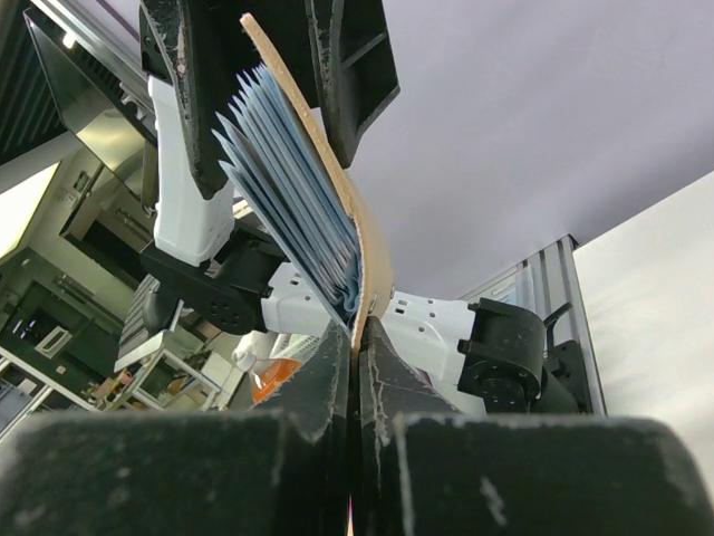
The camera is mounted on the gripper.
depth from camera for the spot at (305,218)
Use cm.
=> 13.0 cm
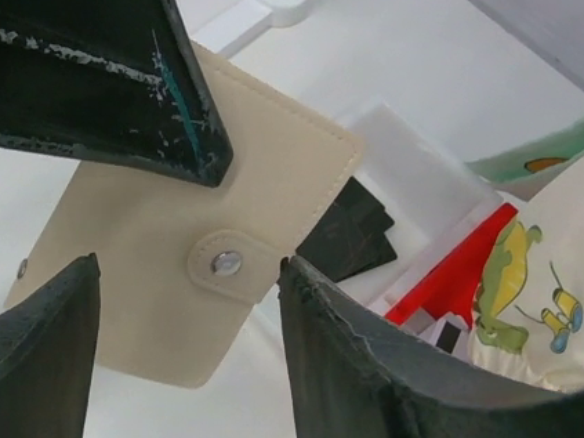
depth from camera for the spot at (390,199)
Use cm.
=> 51.4 cm
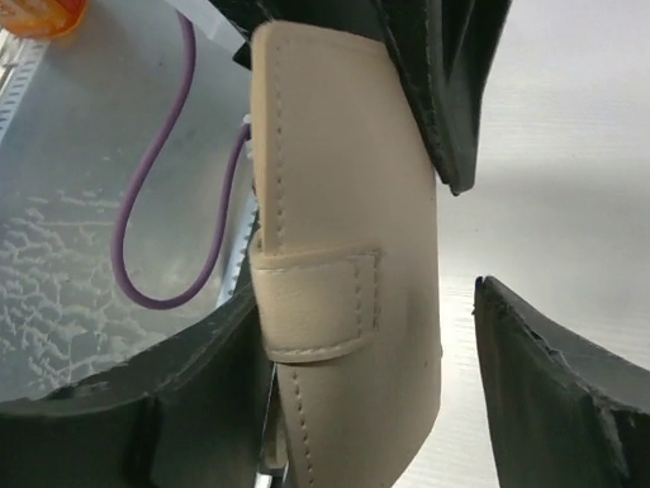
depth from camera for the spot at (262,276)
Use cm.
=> 10.6 cm
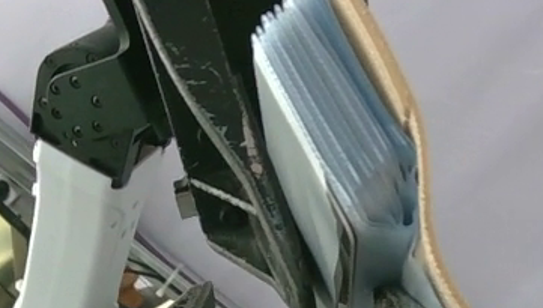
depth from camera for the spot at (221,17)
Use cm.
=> 21.2 cm
